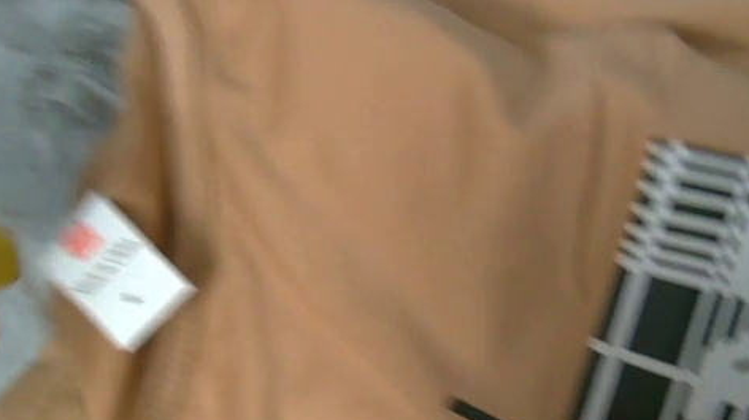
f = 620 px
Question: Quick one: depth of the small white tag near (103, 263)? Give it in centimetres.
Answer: 16 centimetres.

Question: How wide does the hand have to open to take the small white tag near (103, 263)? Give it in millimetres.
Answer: 35 millimetres.

